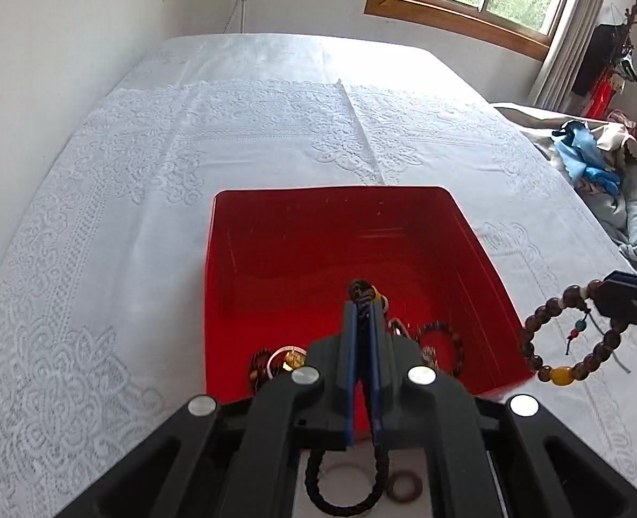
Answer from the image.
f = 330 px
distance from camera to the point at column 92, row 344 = 0.266m.
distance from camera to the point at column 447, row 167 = 0.492m.
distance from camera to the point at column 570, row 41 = 1.460m.
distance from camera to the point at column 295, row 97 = 0.600m.
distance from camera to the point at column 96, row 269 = 0.317m.
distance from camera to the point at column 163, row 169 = 0.426m.
